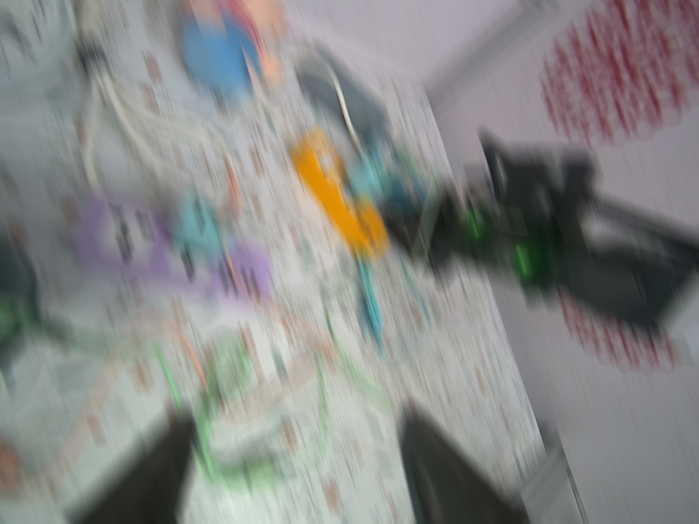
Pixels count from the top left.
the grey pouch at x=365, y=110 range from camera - 46.7 centimeters.
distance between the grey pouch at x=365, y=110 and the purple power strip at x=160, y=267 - 38.3 centimeters.
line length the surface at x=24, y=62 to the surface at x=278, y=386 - 31.9 centimeters.
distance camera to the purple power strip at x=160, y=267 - 21.1 centimeters.
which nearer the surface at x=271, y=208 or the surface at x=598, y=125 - The surface at x=271, y=208.
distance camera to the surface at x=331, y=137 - 43.9 centimeters.
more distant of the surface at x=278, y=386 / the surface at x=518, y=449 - The surface at x=518, y=449.
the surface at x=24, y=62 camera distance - 17.8 centimeters.
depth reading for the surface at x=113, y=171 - 22.9 centimeters.
